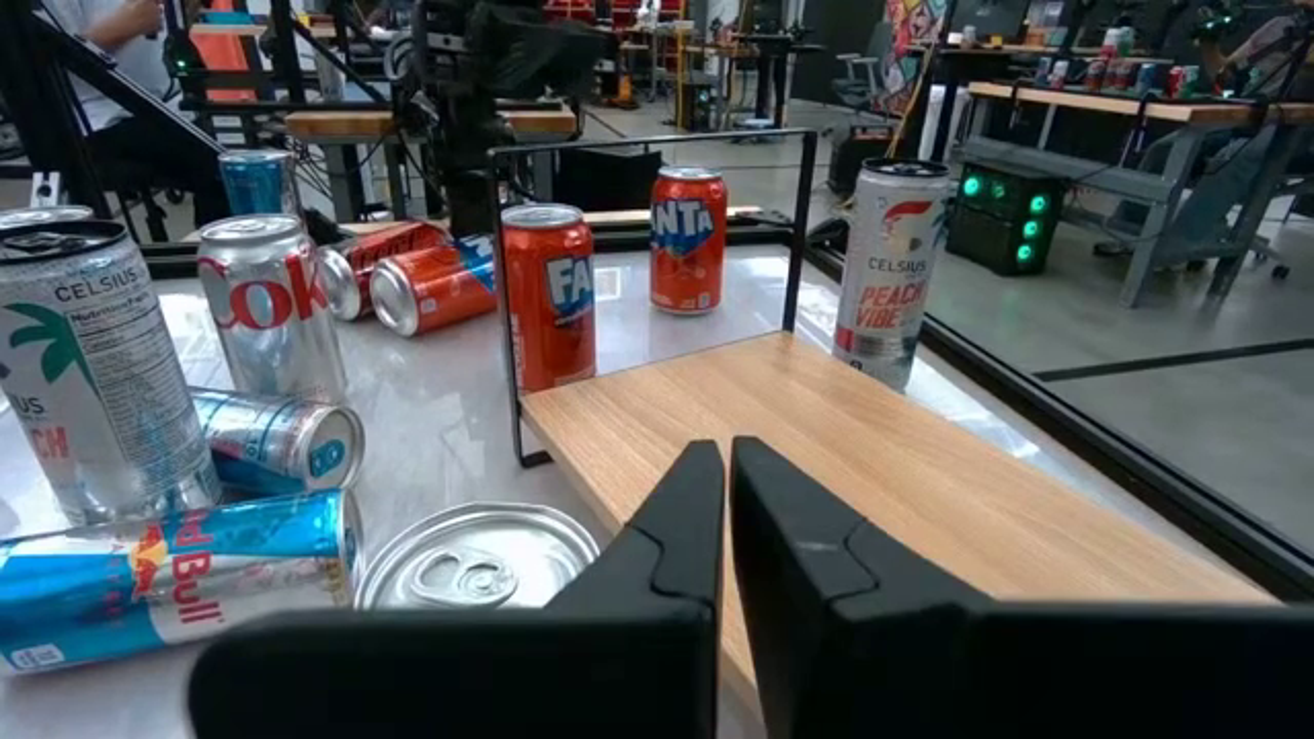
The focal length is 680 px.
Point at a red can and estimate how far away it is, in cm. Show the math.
Location: (690, 196)
Edge pixels: (689, 167), (689, 313)
Size in pixels = 313 − 167 = 146 px
True size ≈ 12.5 cm
Depth = focal length × true size ÷ size in pixels = 680 × 12.5 ÷ 146 = 58.2 cm
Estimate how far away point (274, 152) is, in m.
0.552
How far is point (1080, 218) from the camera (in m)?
3.540
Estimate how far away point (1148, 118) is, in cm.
293.4
